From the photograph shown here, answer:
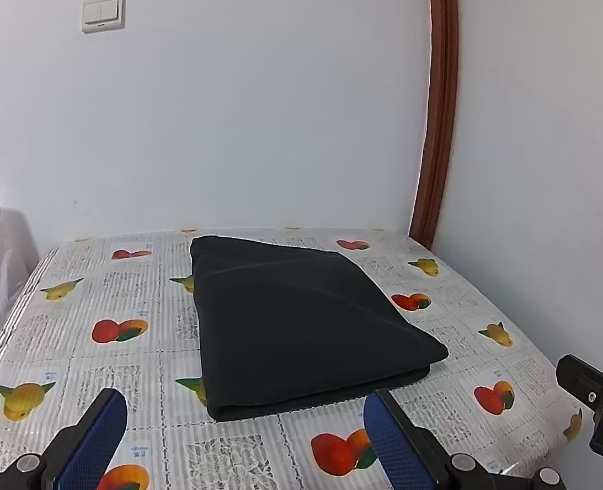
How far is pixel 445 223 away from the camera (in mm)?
859

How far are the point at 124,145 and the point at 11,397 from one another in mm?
532

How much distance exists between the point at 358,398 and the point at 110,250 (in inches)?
21.64

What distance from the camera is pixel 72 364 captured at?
0.34 meters

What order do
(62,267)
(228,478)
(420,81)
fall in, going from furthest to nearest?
(420,81)
(62,267)
(228,478)

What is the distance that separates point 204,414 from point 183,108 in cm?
58.6

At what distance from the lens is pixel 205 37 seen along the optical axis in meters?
0.59

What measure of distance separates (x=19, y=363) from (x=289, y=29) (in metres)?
0.80

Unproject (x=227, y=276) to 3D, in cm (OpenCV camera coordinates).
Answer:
(-10.7, 4.5, 48.1)

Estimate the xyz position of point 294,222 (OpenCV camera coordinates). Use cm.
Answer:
(-1.6, -5.6, 83.8)

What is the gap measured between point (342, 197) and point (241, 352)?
0.57 meters

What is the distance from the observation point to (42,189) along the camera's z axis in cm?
57.8

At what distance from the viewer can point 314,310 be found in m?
0.42

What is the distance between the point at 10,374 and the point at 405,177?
3.158 feet

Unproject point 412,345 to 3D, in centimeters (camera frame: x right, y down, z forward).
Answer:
(13.8, 11.6, 38.7)

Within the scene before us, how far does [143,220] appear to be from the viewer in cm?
70.0

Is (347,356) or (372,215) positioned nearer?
(347,356)

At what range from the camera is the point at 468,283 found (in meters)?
0.72

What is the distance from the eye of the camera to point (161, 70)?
1.933ft

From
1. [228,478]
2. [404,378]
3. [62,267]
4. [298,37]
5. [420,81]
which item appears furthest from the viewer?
[420,81]

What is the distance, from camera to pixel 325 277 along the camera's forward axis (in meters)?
0.49

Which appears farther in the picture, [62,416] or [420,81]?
[420,81]

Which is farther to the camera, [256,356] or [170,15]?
[170,15]
